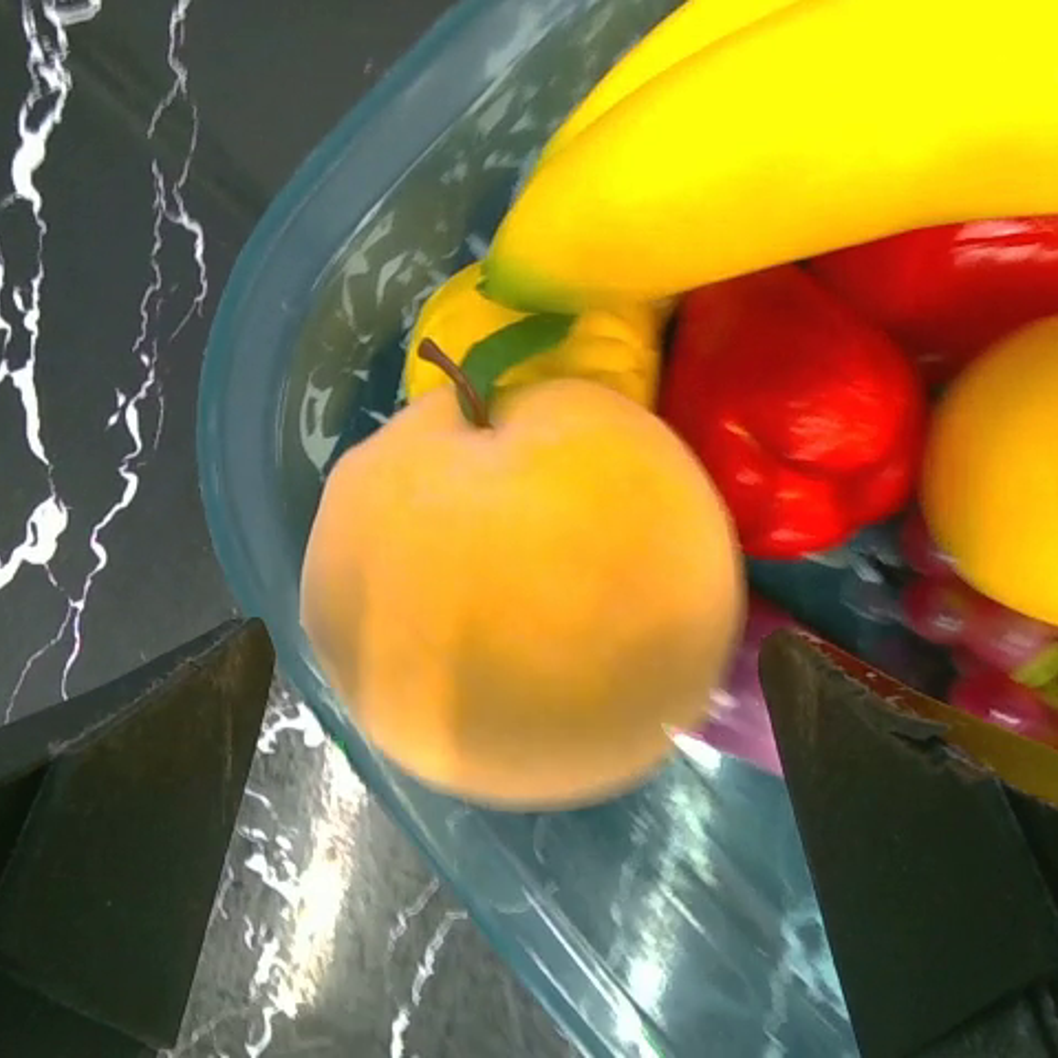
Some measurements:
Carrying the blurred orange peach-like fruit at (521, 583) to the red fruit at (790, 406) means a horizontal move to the right in the frame.
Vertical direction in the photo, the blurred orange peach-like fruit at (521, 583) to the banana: up.
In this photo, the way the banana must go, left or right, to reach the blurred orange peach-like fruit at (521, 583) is left.
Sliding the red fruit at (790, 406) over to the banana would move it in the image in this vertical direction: up.
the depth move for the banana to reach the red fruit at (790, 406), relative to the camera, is farther
